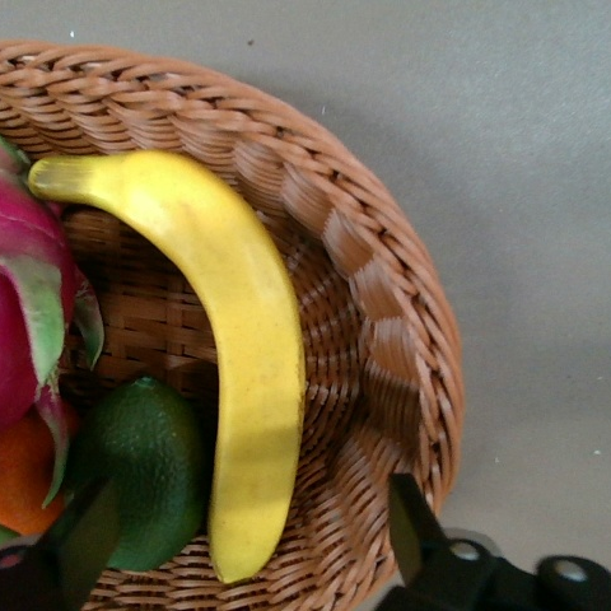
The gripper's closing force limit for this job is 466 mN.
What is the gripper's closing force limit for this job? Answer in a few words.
466 mN
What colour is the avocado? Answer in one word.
Green
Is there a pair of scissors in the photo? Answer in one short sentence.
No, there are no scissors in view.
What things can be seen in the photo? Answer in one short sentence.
A wicker basket holds a banana, an avocado, a dragon fruit and an orange fruit, with dark gripper fingers at the bottom edge.
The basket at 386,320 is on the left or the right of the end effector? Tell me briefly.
Pretty sure it's right.
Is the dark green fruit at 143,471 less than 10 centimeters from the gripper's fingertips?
yes
